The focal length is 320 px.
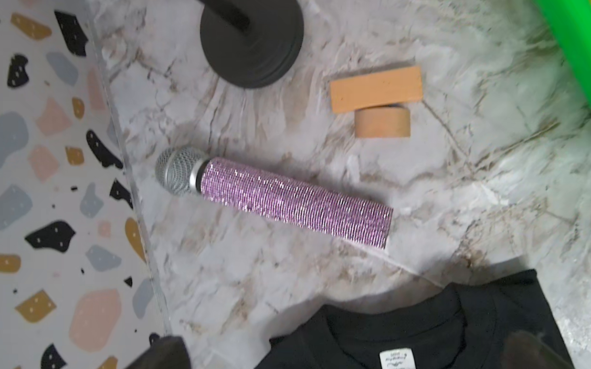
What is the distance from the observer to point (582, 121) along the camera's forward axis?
0.24 meters

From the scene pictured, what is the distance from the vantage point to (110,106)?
414 mm

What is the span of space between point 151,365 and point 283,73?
0.928ft

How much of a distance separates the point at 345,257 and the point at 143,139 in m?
0.26

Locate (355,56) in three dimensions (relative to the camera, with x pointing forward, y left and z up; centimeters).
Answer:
(30.6, -6.1, 11.9)

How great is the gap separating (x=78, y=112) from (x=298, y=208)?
327mm

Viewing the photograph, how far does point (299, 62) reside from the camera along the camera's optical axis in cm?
32.8

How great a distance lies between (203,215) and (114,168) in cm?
16.4

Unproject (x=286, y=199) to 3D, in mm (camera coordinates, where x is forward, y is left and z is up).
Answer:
(297, 6, -12)

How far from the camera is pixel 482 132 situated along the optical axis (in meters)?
0.27

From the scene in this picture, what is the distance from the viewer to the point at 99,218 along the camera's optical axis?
433 millimetres

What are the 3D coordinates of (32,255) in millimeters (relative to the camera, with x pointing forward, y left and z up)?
(372, 255, -64)

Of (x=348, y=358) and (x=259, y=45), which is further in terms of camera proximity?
(x=259, y=45)

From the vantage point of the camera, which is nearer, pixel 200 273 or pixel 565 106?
pixel 565 106

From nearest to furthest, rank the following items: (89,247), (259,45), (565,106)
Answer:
(565,106), (259,45), (89,247)

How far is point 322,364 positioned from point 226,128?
239 millimetres

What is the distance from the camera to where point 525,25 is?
9.79 inches

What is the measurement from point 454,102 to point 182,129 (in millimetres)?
288

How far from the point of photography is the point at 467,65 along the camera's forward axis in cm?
26.8

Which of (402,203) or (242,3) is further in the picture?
(242,3)

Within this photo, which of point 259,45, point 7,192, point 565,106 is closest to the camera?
point 565,106

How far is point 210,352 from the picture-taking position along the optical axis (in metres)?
0.37

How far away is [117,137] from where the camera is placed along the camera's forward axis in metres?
0.41
